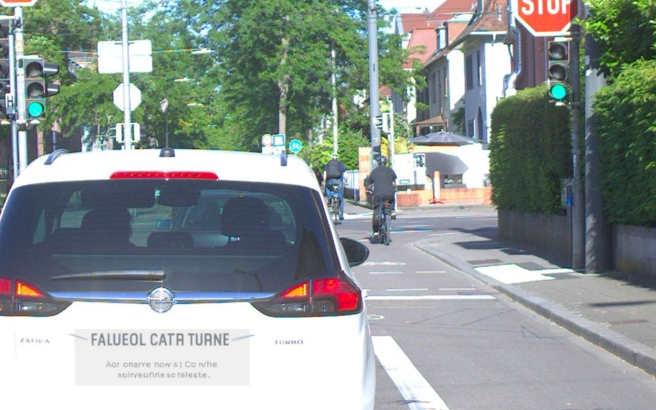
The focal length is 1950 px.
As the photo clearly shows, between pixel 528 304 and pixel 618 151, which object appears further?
pixel 618 151

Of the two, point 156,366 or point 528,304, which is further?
point 528,304

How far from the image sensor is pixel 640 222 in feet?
79.9

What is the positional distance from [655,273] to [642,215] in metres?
0.75

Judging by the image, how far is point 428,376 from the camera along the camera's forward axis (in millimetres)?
14625

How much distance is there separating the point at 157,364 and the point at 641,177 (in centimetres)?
1634

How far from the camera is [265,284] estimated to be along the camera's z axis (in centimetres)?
768

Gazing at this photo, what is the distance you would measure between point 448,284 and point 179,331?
702 inches

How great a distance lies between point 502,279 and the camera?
2594 centimetres

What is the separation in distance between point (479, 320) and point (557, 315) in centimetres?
104

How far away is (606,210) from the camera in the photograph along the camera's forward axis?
28.4 metres

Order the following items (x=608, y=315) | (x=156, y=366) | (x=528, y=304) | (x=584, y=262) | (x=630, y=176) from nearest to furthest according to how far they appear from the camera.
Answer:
1. (x=156, y=366)
2. (x=608, y=315)
3. (x=528, y=304)
4. (x=630, y=176)
5. (x=584, y=262)

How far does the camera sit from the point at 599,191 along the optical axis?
26.5 metres

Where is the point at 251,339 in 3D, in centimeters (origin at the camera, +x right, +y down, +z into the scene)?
(-30, 52, 767)

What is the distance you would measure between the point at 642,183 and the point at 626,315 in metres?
5.02

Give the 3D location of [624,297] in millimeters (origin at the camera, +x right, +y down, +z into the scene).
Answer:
(3129, 973, 20676)

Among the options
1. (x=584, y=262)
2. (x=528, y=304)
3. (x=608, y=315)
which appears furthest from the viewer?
(x=584, y=262)

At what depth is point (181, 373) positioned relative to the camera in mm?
7874

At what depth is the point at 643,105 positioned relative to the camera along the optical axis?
22.7 metres

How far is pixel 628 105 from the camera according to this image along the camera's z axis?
23818mm

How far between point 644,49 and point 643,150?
73.2 inches

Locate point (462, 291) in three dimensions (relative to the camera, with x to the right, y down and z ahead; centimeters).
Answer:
(165, 105, 2402)
